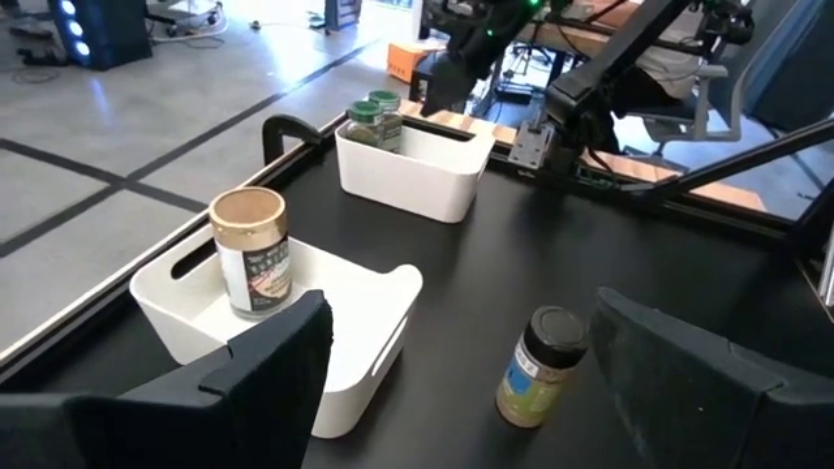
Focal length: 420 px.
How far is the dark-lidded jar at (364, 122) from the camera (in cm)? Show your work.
True size ≈ 4.4 cm
Opposite edges: (349, 119), (381, 126)
Apparent size = √((381 − 349)² + (126 − 119)²) = 33 px
Distance from the camera = focal length × true size ÷ apparent size = 420 × 4.4 ÷ 33 = 56.0 cm
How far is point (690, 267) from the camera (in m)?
0.557
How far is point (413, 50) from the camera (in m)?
3.250
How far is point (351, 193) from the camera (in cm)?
59.0
